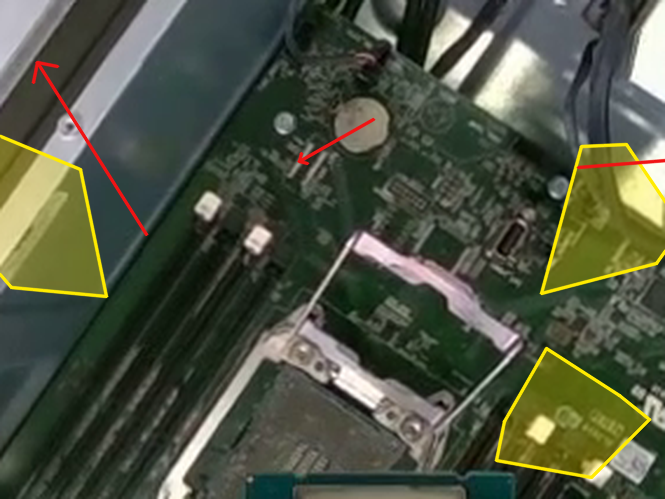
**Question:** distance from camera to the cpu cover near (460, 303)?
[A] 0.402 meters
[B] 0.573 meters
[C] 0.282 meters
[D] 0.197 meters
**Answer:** [C]

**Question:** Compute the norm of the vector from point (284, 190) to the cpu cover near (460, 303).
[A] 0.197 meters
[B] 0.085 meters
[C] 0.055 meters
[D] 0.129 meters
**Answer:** [B]

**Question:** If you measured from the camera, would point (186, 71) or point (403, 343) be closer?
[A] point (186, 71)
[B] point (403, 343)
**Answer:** [A]

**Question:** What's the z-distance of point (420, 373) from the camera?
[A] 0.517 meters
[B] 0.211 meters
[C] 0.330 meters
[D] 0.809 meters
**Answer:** [C]

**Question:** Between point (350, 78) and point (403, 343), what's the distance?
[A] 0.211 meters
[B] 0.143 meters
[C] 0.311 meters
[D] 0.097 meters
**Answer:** [D]

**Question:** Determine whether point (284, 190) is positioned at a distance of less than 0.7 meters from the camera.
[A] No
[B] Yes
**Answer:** [B]

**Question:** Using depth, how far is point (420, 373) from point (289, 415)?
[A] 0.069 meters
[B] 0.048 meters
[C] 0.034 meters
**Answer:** [B]

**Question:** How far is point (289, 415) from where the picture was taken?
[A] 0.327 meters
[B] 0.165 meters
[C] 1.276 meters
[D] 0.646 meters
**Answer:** [A]

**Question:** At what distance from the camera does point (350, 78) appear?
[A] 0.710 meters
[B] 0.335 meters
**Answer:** [B]

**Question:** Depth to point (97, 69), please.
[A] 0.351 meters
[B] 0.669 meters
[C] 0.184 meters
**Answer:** [C]

